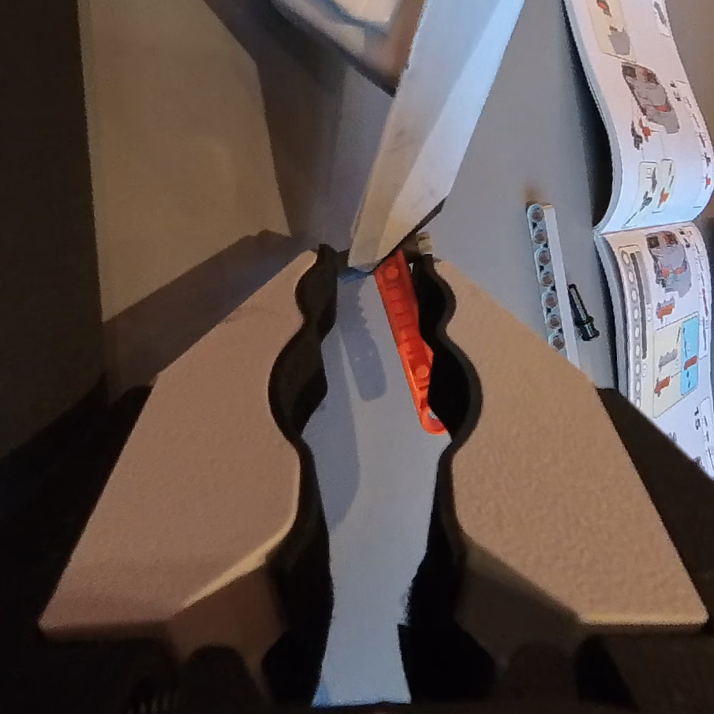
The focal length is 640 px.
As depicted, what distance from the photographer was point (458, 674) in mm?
178

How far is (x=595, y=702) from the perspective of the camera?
0.07 m

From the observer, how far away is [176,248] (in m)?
0.13

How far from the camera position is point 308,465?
0.273 ft

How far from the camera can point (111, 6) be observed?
0.12 metres

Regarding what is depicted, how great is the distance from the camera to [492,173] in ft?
0.70

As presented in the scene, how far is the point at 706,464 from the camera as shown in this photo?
13.70 inches

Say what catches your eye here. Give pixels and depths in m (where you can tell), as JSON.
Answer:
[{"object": "open instruction booklet", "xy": [647, 64], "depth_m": 0.296}, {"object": "orange beam", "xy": [405, 342]}]
